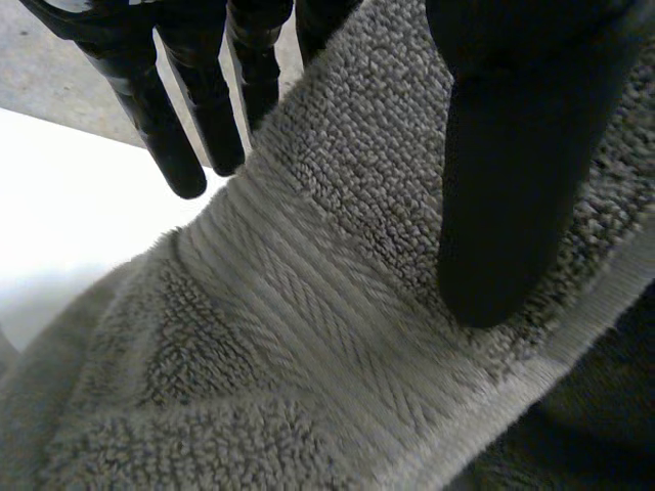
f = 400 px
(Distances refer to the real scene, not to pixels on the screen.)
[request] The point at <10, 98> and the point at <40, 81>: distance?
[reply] 0.044m
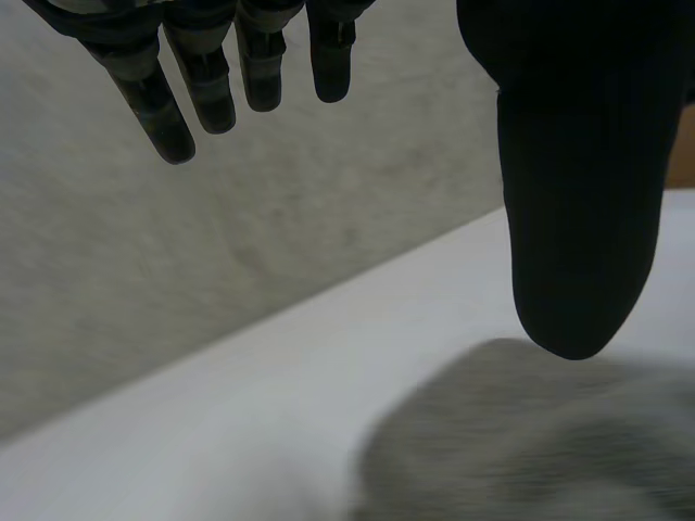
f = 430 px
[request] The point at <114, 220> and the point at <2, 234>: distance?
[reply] 0.123m
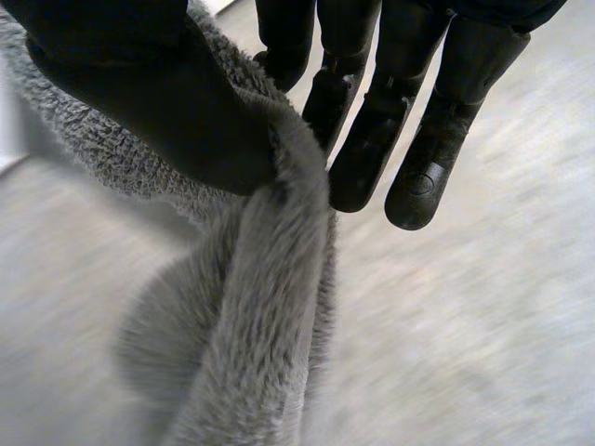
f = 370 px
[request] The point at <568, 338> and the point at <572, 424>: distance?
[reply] 0.104m
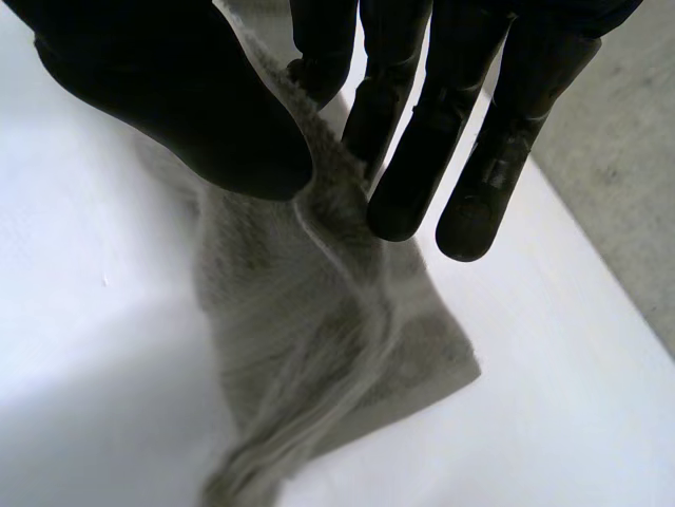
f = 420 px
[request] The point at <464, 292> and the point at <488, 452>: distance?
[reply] 0.152m
